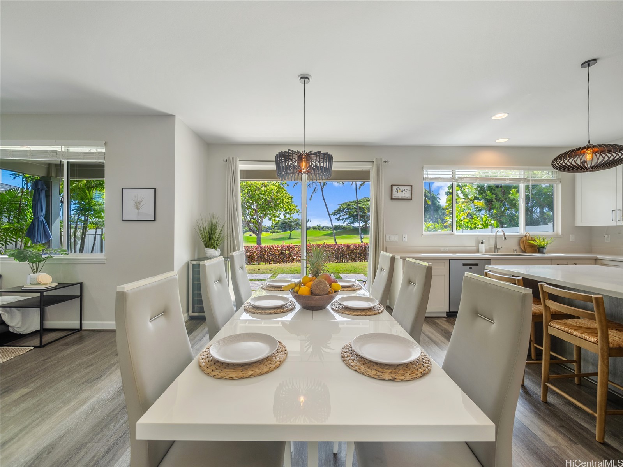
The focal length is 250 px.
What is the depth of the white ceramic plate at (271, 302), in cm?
182.3
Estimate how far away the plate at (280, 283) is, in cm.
227.3
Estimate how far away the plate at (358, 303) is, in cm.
168.7
